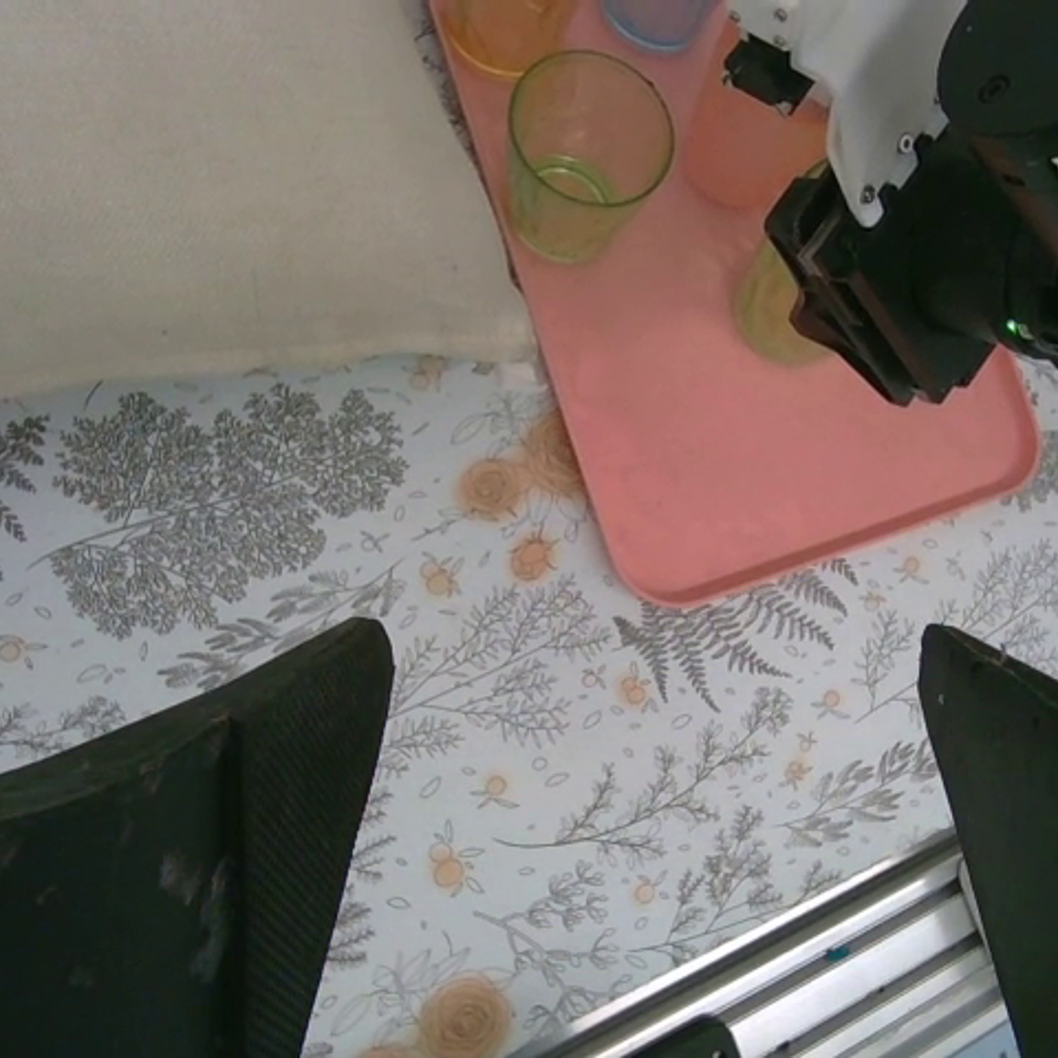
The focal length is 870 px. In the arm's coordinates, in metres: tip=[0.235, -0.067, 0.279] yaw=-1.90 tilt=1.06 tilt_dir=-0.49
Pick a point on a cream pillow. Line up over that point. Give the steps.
Cream pillow: at (170, 179)
Where the gripper would land: (500, 665)
Error right in the image ≈ -0.124 m
Error up in the image ≈ 0.153 m
Image right, in the arm's axes = (cos(yaw), sin(yaw)) = (cos(-1.90), sin(-1.90)) = (-0.323, -0.946)
Image up, in the arm's axes = (-sin(yaw), cos(yaw)) = (0.946, -0.323)
Move = error right × image right + error up × image up = -0.124 × (-0.323, -0.946) + 0.153 × (0.946, -0.323) = (0.185, 0.068) m
Target = tip + move = (0.235, -0.067) + (0.185, 0.068) = (0.420, 0.001) m
Length of the move = √(0.185² + 0.068²) = 0.197 m
Already lined up (within 0.02 m)? 0.197 ≥ 0.02, so no
